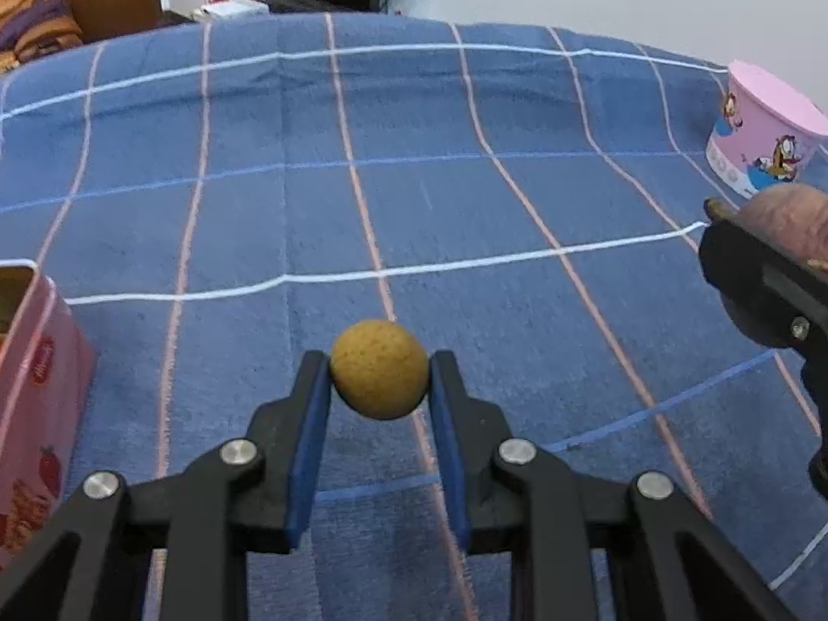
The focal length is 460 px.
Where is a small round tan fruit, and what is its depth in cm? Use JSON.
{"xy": [380, 364], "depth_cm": 10.8}
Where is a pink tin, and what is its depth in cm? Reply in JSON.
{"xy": [743, 147], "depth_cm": 25.6}
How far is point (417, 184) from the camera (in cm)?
25.0
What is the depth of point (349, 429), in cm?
14.2
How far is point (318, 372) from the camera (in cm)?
10.6
